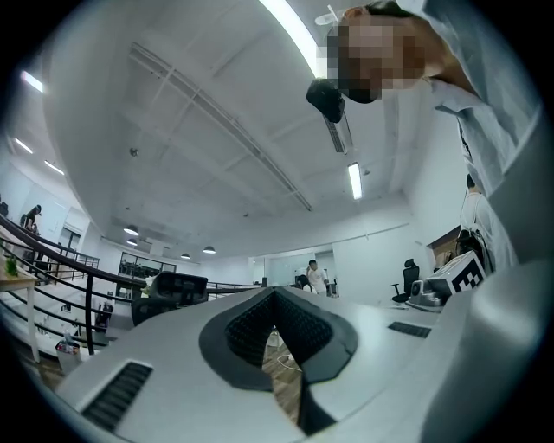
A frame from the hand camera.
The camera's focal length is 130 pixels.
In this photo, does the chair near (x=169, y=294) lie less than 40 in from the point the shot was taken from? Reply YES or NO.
YES.

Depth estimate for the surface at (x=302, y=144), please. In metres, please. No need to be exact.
Close to 2.25 m.

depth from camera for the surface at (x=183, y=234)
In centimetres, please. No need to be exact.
It's about 532 cm away.

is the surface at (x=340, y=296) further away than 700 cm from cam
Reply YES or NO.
NO.

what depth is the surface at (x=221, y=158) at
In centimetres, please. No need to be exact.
It's roughly 257 cm from the lens.

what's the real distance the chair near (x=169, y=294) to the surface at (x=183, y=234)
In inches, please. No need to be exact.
I'd say 241 in.

